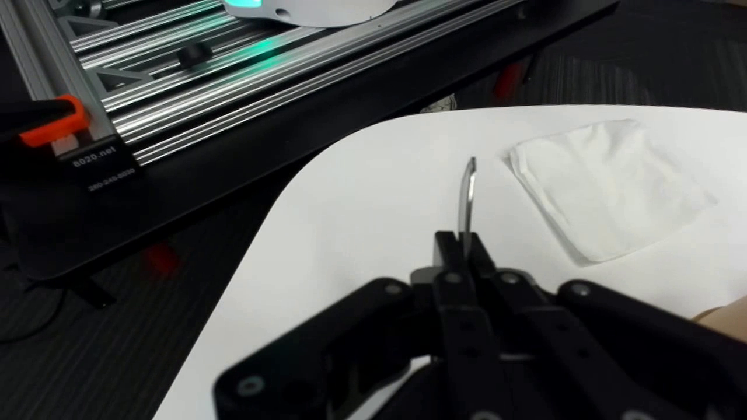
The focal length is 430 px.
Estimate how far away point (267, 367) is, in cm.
9.0
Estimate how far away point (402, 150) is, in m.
0.329
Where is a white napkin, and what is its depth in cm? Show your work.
Position in the image: (610, 190)
Opposite edges: (572, 130), (656, 241)
Span in pixels = √((656 − 572)² + (241 − 130)²) = 139 px
Real span ≈ 10.2 cm
Depth = focal length × real span / span in pixels = 430 × 10.2 / 139 = 31.6 cm
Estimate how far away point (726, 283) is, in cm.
28.0
